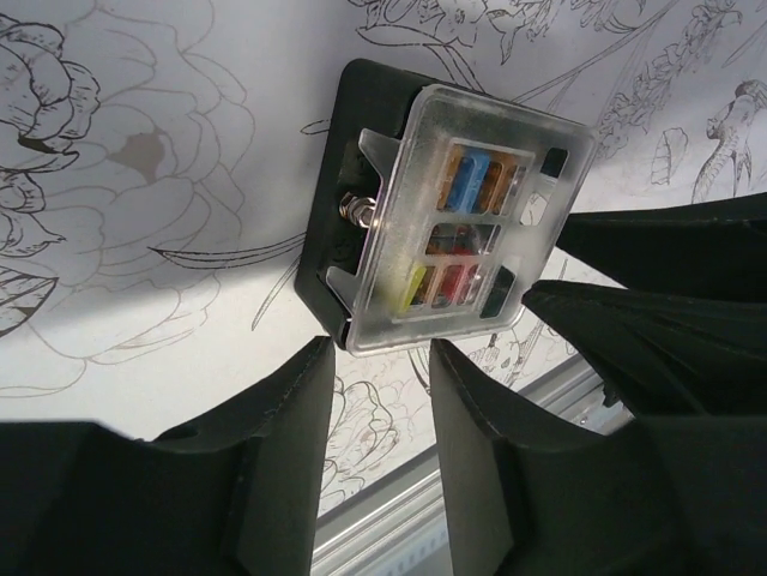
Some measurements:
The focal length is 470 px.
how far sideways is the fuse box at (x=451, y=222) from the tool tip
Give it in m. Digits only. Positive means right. 0.027
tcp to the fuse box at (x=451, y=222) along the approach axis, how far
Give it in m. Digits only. 0.029
